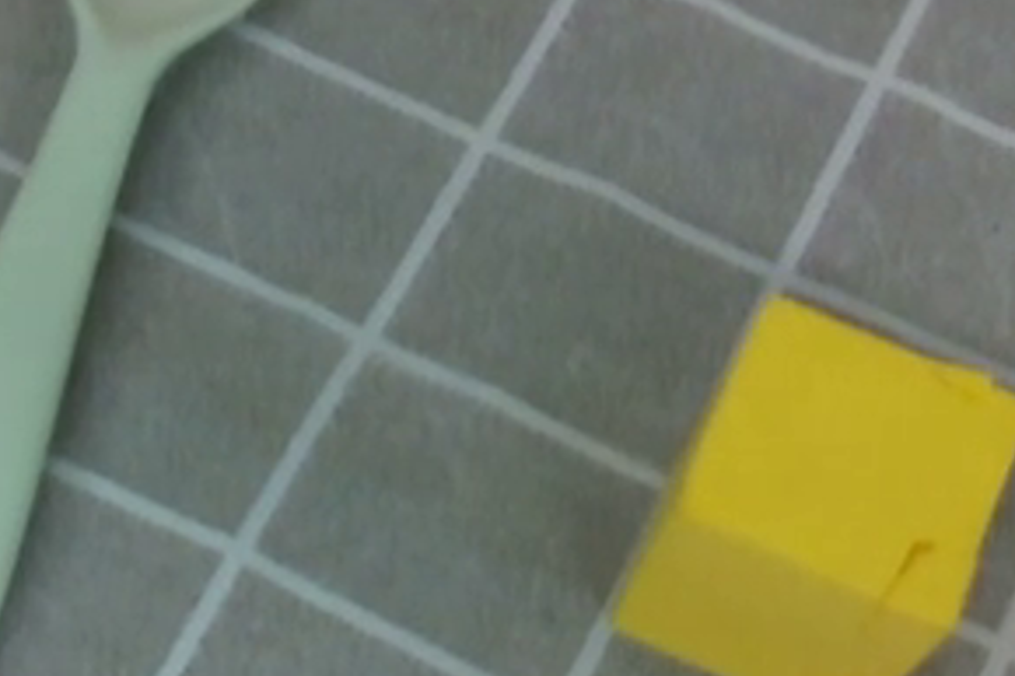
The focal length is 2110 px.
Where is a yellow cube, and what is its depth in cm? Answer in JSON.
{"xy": [813, 548], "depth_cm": 25.5}
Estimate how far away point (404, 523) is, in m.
0.293
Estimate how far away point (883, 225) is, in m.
0.317
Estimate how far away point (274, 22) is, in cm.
32.7
